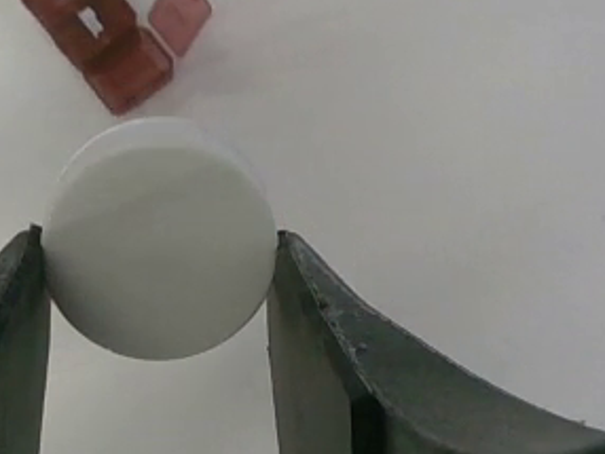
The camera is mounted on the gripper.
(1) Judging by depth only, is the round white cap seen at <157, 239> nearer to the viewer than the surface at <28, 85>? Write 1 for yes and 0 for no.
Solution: 1
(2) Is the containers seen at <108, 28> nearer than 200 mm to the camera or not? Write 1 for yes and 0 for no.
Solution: 0
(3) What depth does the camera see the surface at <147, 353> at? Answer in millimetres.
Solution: ~138 mm
